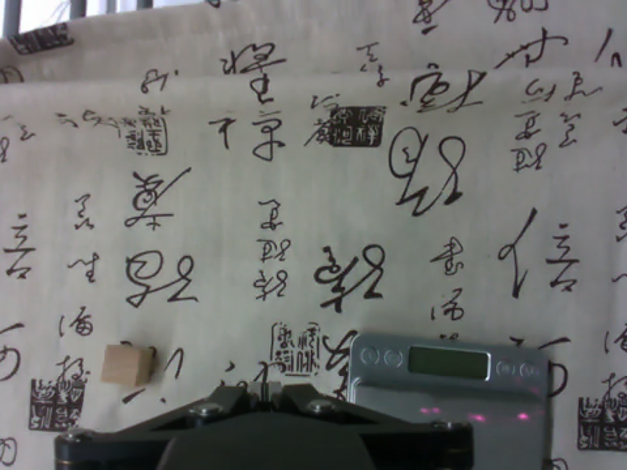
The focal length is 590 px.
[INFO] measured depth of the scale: 31 cm
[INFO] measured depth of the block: 31 cm
